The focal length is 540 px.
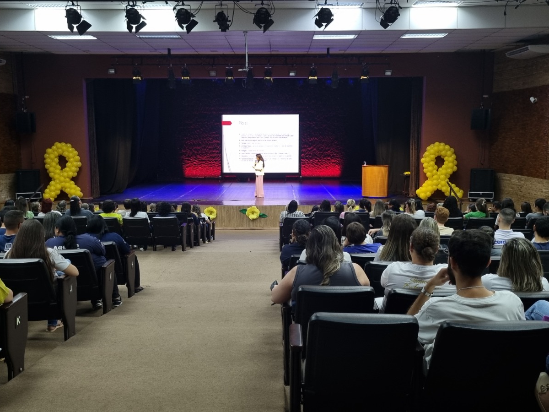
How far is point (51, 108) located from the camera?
1411cm

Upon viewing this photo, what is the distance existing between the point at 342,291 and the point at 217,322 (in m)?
2.06

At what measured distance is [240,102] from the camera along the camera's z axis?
17.7 m

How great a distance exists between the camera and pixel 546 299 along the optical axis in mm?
2820

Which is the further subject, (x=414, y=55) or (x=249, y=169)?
(x=249, y=169)

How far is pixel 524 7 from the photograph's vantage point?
1027 cm

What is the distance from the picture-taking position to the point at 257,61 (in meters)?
14.3

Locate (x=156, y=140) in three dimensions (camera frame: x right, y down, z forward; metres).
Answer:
(-3.95, -2.18, 18.04)

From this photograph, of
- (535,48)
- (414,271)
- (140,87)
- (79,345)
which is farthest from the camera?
(140,87)

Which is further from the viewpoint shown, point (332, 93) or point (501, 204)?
point (332, 93)

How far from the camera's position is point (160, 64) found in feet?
46.2

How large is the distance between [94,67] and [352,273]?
41.4 feet

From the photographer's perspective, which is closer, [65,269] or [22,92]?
[65,269]

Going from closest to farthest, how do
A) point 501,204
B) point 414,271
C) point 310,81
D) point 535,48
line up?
point 414,271 → point 501,204 → point 535,48 → point 310,81

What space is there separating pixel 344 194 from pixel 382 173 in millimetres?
1144

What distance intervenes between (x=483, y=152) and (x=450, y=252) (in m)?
12.9

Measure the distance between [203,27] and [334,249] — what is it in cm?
824

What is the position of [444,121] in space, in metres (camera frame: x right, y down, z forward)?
(4.41, -2.19, 14.28)

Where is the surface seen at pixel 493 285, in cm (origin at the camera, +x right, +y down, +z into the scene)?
(119, 43, 298)

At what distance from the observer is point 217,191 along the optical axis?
1539 cm

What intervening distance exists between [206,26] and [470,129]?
25.0 feet

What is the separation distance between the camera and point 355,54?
14.1 meters

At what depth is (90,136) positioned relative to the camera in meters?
14.4
